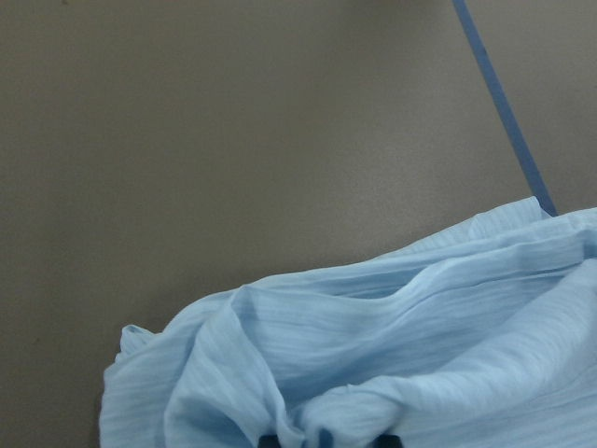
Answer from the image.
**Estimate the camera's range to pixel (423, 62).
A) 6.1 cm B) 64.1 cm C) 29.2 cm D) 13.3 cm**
C

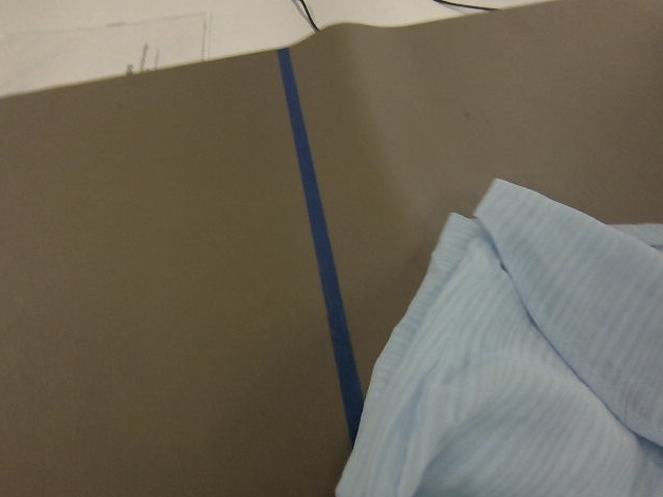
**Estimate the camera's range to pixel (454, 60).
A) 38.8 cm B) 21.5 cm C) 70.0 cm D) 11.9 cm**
A

